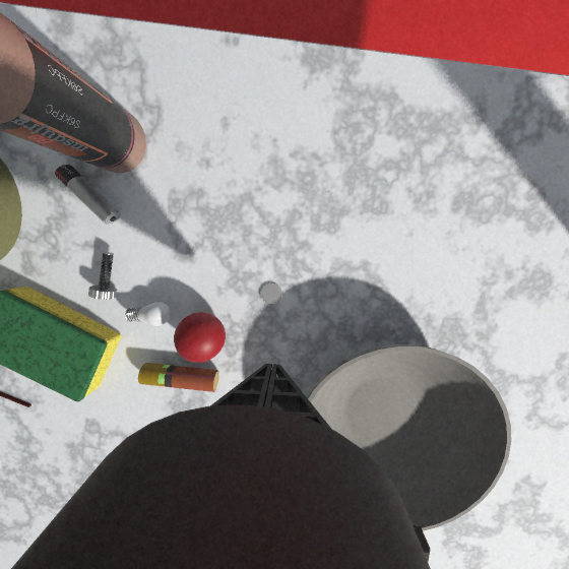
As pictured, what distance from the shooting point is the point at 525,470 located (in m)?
0.24

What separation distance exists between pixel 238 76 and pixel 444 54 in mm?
929

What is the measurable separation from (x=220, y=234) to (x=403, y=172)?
6.03 inches

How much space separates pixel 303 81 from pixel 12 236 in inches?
10.52

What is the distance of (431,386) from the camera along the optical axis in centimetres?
22.1

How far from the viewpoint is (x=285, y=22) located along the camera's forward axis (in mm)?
761

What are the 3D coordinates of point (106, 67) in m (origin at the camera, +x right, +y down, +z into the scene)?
(-0.135, -0.165, 0.194)

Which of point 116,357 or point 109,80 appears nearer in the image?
point 109,80

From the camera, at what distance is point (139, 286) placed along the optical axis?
222 mm

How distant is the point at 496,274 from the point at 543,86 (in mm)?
138

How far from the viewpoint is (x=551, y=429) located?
0.759 feet

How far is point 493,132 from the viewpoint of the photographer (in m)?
0.19

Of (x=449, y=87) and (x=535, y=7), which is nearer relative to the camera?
(x=449, y=87)

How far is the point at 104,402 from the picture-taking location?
0.799 ft

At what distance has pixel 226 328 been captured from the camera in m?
0.23

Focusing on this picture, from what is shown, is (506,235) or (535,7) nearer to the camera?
(506,235)

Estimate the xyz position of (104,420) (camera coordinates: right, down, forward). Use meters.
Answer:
(-0.174, 0.131, 0.247)
